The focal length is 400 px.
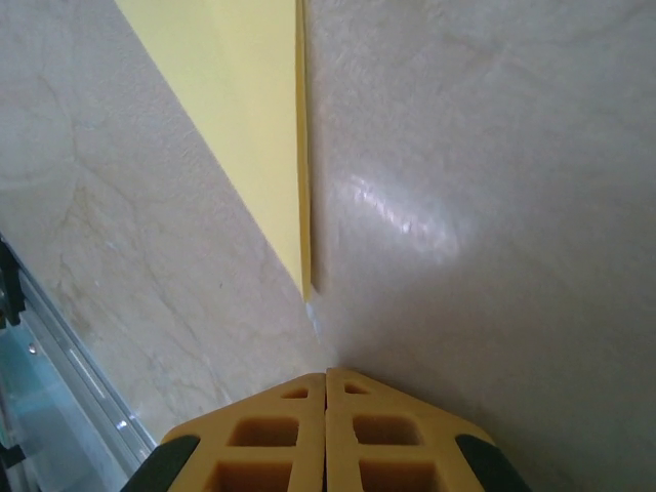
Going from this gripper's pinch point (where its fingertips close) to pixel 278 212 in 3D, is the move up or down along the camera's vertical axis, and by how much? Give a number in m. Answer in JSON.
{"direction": "up", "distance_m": 0.041}

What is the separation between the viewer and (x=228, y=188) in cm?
10.2

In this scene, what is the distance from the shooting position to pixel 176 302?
5.51 inches

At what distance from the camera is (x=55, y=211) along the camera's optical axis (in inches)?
7.82

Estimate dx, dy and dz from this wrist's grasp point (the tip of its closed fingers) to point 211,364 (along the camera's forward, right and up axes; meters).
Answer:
(0.042, -0.039, -0.007)

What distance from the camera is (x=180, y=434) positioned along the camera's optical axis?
0.064 m

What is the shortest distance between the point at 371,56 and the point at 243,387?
0.102 m

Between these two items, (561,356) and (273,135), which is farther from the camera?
(273,135)

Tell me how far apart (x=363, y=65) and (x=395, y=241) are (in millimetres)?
31

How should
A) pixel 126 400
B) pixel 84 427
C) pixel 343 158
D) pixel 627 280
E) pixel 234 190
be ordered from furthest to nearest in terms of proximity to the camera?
pixel 84 427 → pixel 126 400 → pixel 234 190 → pixel 343 158 → pixel 627 280

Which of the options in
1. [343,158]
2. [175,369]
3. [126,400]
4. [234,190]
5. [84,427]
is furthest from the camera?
[84,427]

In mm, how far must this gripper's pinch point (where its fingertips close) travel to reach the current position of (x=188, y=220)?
63

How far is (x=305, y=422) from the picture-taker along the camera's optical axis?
0.068 metres

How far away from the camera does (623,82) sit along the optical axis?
0.047 meters

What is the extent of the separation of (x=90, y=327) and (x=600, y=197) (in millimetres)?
239

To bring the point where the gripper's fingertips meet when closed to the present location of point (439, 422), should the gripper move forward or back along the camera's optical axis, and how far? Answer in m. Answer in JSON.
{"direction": "back", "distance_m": 0.026}

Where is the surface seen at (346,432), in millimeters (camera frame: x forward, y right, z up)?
(65, 3, -30)

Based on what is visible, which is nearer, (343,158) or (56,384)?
(343,158)

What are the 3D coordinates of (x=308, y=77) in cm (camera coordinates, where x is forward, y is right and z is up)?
(7.6, -0.3, 3.1)

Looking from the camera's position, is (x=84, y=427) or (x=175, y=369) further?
(x=84, y=427)

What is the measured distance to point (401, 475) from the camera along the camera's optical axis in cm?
6.0

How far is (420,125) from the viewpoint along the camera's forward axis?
0.212ft

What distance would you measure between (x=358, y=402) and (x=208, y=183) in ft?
0.220

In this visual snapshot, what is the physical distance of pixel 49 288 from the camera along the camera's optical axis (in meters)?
0.252

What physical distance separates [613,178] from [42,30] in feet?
0.608

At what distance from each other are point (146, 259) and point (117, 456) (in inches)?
7.44

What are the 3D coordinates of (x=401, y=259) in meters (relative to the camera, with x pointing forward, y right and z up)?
(0.074, 0.014, -0.003)
